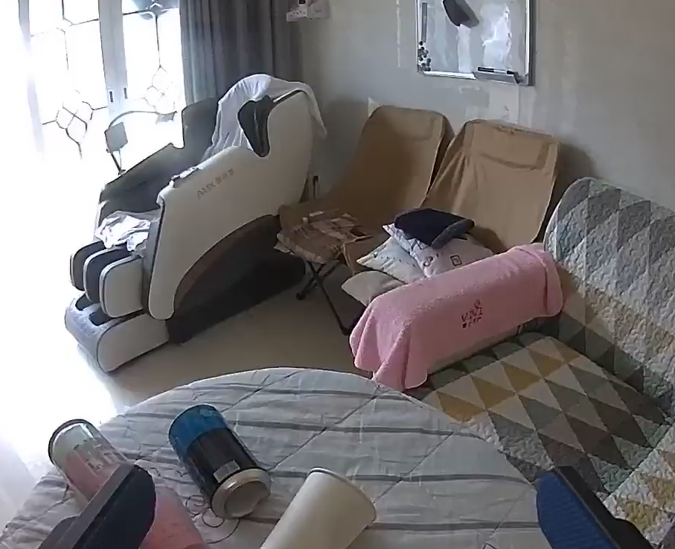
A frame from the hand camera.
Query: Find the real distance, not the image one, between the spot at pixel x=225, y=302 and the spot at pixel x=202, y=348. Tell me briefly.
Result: My estimate is 0.25 m.
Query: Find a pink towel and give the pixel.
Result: x=448, y=314
